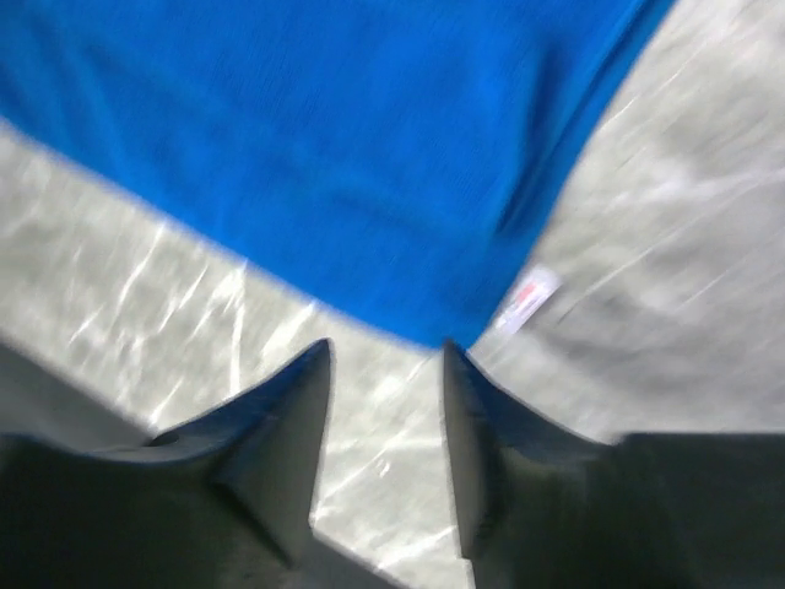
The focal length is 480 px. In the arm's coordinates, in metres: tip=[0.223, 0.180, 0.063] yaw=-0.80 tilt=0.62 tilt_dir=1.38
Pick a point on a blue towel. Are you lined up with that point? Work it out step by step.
Blue towel: at (380, 150)
Going straight down, the gripper lands at: (437, 296)
Offset right in the picture ~ -0.022 m
Offset up in the picture ~ 0.056 m
Picture right, in the arm's axes = (cos(yaw), sin(yaw)) = (cos(-0.80), sin(-0.80)) = (0.697, -0.717)
Picture up, in the arm's axes = (-sin(yaw), cos(yaw)) = (0.717, 0.697)
Move = offset right * picture right + offset up * picture up = -0.022 * (0.697, -0.717) + 0.056 * (0.717, 0.697) = (0.025, 0.055) m
New position = tip + move = (0.223, 0.180) + (0.025, 0.055) = (0.248, 0.235) m
Length of the move = sqrt(0.025**2 + 0.055**2) = 0.060 m
Lined up (within 0.02 m)? 0.060 >= 0.02, so no
